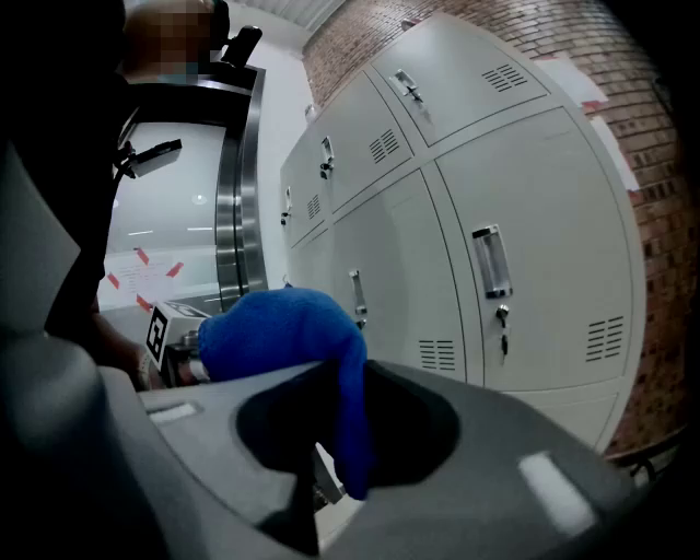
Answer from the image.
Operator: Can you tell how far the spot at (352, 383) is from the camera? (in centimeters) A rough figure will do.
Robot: 10 cm
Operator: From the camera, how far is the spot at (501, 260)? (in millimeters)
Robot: 194 mm
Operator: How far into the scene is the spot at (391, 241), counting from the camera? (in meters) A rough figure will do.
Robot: 0.33 m
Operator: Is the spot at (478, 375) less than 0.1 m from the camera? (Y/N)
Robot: N
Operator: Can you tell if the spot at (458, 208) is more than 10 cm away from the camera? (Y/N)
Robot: Y
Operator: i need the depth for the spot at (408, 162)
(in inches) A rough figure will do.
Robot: 11 in
